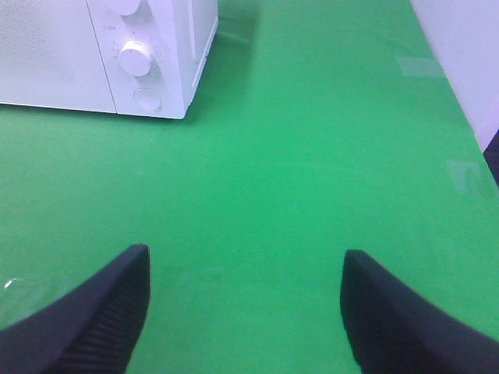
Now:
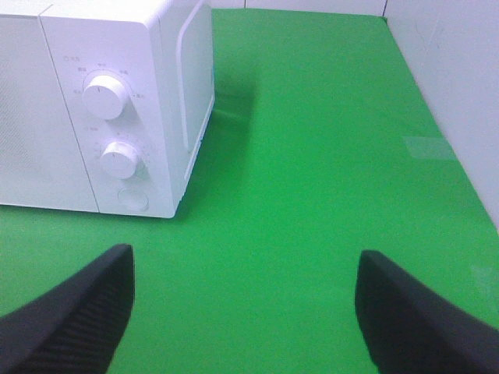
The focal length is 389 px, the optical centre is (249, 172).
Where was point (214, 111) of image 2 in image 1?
[218, 32]
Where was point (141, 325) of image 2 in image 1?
[159, 201]
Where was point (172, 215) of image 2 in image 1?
[183, 116]
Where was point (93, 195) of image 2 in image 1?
[111, 96]
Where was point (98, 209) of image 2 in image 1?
[116, 110]
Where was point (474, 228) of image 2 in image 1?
[454, 132]
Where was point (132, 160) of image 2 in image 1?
[147, 57]
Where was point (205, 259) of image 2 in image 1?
[212, 154]
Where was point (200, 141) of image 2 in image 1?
[206, 57]
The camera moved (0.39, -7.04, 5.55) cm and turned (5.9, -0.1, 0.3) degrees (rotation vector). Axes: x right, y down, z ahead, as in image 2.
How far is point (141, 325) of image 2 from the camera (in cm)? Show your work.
Same point in image 1: (159, 201)
Lens distortion: small
Without the rotation = (159, 201) rotated by (-5.9, 0.1, -0.3) degrees = (159, 242)
Shift in y = 242 - 325 = -83 px
Pixels from centre = 242 - 172 = 70 px
Depth = (focal length * move down - pixels from centre * move ahead) / shift = (389 * (-7.04) - 70 * 5.55) / (-83) = (-2738.56 - 388.5) / (-83) = -3127.06 / (-83) = 37.7 cm
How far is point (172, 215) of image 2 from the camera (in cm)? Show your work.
Same point in image 1: (183, 116)
Lens distortion: small
Without the rotation = (183, 116) rotated by (-5.9, 0.1, -0.3) degrees = (184, 157)
Shift in y = 157 - 215 = -58 px
Pixels from centre = 157 - 172 = -15 px
Depth = (focal length * move down - pixels from centre * move ahead) / shift = (389 * (-7.04) - (-15) * 5.55) / (-58) = (-2738.56 - (-83.25)) / (-58) = -2655.31 / (-58) = 45.8 cm
